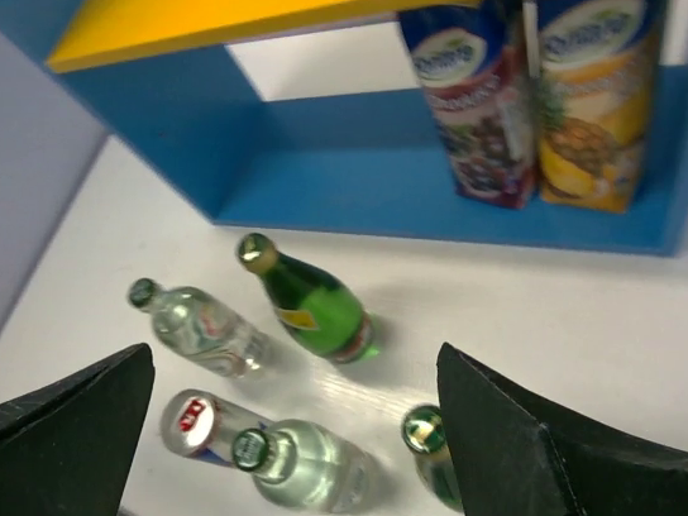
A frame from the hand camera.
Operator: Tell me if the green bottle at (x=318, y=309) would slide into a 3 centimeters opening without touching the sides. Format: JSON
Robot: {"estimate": false}
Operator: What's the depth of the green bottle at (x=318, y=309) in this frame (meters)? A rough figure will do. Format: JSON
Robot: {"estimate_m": 0.40}
